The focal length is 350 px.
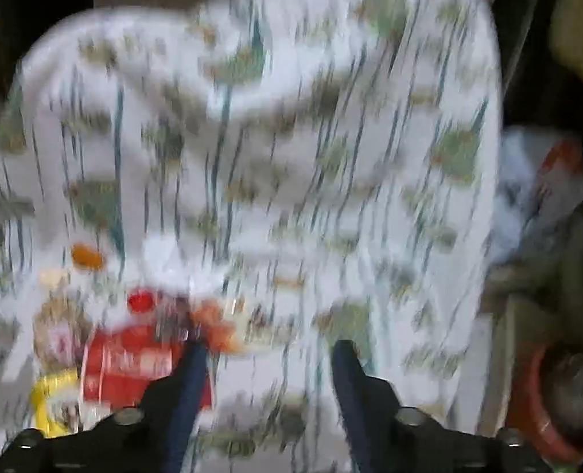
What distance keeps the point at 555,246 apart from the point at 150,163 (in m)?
0.572

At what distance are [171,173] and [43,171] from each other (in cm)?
13.4

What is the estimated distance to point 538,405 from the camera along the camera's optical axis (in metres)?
0.330

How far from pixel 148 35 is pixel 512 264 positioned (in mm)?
602

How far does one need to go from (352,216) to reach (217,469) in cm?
30.9

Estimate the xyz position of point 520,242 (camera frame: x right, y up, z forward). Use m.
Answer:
(0.374, -0.004, 0.486)

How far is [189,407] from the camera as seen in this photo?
0.282 feet

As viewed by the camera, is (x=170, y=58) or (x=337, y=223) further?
(x=337, y=223)

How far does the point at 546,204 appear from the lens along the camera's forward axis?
1.437ft

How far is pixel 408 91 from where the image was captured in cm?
34.6

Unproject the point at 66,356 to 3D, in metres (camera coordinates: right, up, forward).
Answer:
(-0.194, -0.103, 0.247)

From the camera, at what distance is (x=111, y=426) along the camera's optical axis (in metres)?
0.068

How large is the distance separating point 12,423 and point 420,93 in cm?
53.4

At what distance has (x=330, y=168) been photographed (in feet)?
1.158

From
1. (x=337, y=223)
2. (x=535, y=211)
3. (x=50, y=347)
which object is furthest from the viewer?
(x=535, y=211)

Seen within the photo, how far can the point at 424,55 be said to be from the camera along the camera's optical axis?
32.7 cm

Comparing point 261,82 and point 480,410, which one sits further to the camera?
point 480,410

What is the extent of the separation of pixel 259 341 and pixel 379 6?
354 millimetres

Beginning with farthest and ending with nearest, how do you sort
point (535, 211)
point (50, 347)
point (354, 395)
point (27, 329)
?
point (535, 211)
point (27, 329)
point (50, 347)
point (354, 395)

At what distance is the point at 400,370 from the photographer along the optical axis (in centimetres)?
32.5

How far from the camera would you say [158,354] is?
0.917ft

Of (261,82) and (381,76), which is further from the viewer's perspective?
(381,76)

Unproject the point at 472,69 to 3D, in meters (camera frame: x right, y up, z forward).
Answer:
(0.211, 0.196, 0.337)
